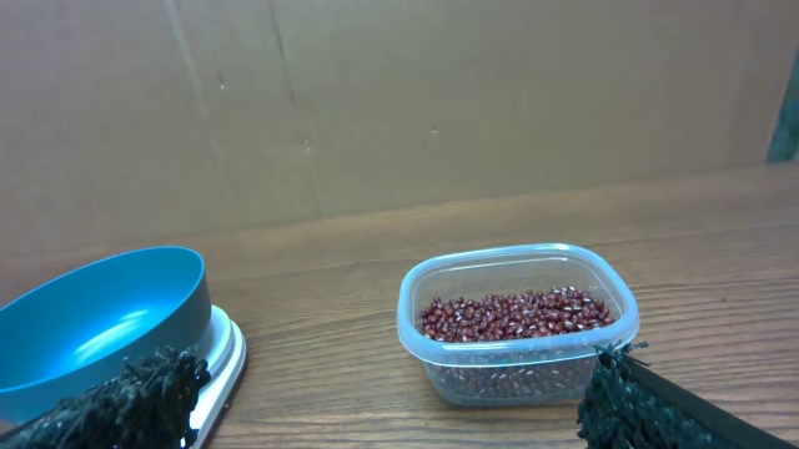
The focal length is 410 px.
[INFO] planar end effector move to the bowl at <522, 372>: 3.2 inches right, then 4.9 inches down
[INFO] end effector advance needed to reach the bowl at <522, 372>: 4.9 inches
